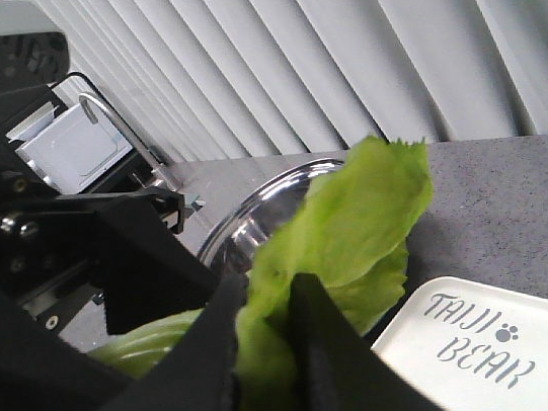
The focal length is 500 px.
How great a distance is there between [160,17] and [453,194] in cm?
81.0

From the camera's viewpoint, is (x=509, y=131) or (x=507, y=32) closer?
(x=507, y=32)

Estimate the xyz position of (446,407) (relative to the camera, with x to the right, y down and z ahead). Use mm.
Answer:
(144, 169, 430)

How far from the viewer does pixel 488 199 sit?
619mm

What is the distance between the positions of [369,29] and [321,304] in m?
0.715

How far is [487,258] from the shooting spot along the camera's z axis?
54.1 centimetres

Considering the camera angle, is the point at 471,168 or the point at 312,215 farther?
the point at 471,168

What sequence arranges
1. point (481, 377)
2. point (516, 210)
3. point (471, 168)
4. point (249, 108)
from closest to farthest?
point (481, 377) < point (516, 210) < point (471, 168) < point (249, 108)

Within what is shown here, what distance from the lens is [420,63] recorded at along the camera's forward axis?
697mm

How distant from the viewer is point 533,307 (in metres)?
0.452

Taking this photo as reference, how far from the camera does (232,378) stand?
0.084m

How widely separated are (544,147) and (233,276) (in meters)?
0.636

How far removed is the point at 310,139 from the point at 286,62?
0.614 ft

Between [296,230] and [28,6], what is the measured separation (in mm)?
141

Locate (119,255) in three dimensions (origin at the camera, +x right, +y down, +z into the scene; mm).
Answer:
(-55, 18, 180)

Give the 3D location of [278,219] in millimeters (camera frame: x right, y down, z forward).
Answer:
(6, 19, 692)

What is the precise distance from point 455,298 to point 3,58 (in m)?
0.463

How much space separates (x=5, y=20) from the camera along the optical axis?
0.173 m

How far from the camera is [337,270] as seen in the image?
4.80 inches

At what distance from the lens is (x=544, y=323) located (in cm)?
43.5

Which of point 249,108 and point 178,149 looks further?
point 178,149

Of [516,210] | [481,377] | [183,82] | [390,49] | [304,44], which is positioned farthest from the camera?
[183,82]

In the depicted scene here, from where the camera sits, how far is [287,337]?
102 mm
